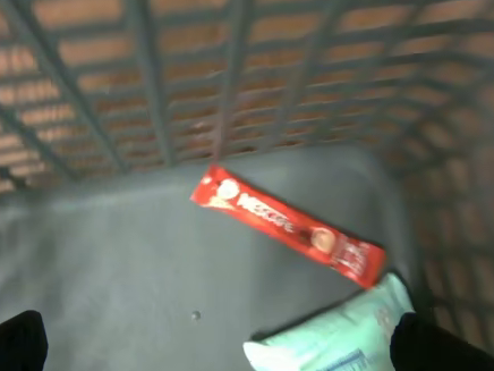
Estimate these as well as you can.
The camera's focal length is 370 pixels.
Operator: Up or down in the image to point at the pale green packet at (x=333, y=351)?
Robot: Down
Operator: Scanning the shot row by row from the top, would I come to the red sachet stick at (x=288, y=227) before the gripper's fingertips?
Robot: Yes
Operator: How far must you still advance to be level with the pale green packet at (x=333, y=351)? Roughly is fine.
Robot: Approx. 115 mm
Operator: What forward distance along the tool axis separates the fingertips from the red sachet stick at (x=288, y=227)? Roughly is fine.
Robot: Approx. 177 mm
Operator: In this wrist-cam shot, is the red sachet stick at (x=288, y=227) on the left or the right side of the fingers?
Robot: Right
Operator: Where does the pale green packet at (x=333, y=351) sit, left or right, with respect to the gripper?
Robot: Right
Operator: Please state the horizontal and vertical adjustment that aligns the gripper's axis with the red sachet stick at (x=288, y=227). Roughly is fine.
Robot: 56 mm right / 70 mm down
